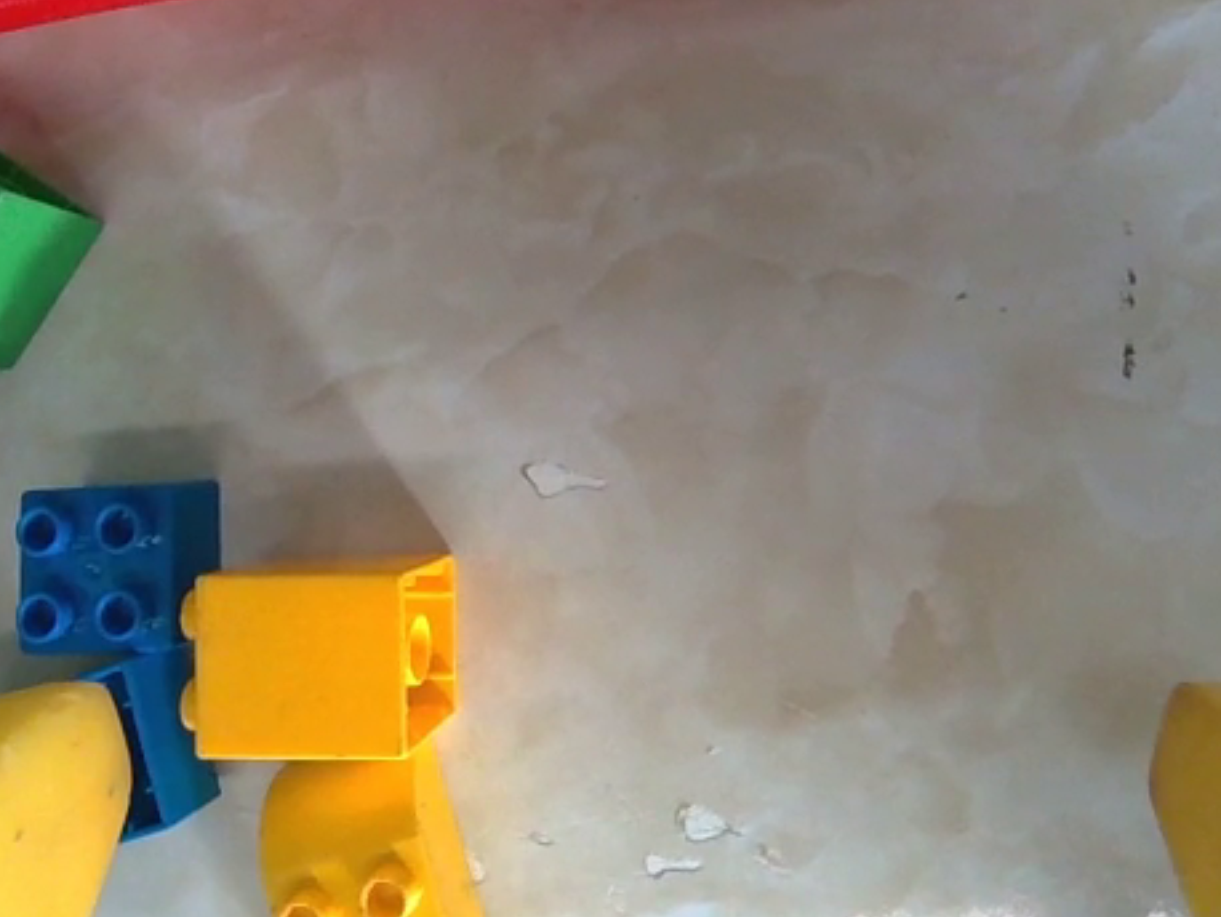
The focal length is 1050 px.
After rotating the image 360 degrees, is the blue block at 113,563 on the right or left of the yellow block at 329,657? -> left
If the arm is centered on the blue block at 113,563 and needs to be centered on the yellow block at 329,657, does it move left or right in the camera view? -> right
